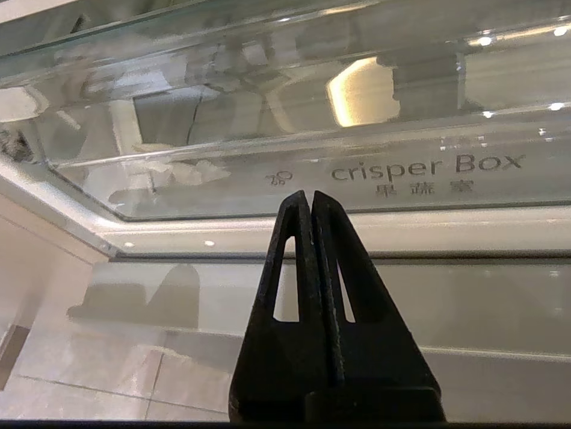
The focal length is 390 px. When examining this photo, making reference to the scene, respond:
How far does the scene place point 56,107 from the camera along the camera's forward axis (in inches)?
8.24

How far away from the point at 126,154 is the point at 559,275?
0.272 meters

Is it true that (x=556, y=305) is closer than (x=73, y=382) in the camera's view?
Yes

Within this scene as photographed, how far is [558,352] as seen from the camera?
0.217 m

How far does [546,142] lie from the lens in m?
0.184

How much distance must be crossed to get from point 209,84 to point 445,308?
0.193 metres

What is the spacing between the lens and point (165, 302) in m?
0.310

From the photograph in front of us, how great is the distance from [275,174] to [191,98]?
0.213ft

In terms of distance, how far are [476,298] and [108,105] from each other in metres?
0.244

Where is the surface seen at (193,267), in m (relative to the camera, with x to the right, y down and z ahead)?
(-0.076, 0.044, 0.315)

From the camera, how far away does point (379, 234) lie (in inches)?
9.83

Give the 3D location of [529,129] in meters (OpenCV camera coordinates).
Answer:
(0.113, -0.040, 0.181)

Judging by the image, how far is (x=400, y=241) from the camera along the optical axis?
25.3cm

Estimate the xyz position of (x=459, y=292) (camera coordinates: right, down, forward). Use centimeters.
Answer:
(11.1, 4.9, 24.6)

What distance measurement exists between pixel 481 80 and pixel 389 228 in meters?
0.101

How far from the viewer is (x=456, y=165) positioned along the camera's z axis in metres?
0.204

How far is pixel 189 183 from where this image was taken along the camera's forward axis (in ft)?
0.818

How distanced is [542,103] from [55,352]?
1446mm

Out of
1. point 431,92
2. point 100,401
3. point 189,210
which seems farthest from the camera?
point 100,401

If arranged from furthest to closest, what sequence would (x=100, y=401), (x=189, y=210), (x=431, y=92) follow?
(x=100, y=401), (x=189, y=210), (x=431, y=92)

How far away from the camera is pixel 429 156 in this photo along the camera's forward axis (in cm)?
20.3

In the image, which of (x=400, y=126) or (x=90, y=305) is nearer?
(x=400, y=126)
